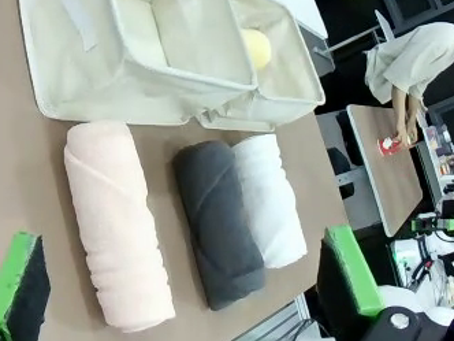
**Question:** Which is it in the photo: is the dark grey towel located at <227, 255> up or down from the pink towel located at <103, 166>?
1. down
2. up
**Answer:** 1

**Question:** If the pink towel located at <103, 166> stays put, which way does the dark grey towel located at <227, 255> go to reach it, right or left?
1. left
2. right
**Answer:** 1

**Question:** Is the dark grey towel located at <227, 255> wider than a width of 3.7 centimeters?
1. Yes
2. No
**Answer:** 1

